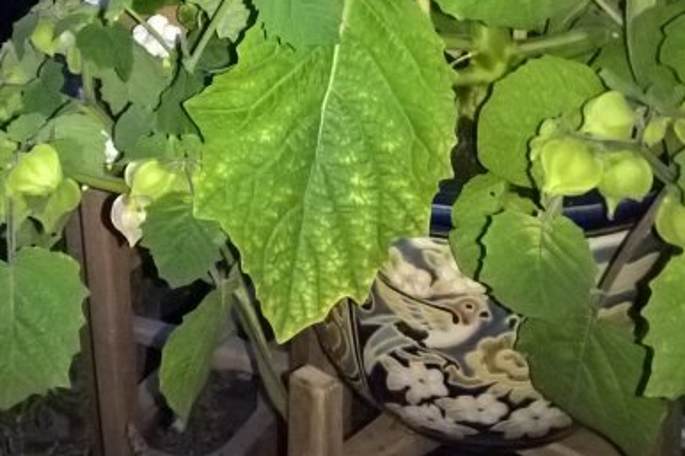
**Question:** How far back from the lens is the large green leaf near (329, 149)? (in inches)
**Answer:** roughly 40.8 in

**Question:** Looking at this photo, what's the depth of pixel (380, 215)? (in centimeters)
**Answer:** roughly 102.9 cm

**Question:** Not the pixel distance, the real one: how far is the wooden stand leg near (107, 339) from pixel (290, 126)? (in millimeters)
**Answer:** roughly 600 mm

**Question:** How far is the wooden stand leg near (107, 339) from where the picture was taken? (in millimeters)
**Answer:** roughly 1586 mm

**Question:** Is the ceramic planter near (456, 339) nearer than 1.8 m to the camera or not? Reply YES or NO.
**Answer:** YES

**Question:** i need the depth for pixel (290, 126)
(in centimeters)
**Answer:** roughly 104.3 cm

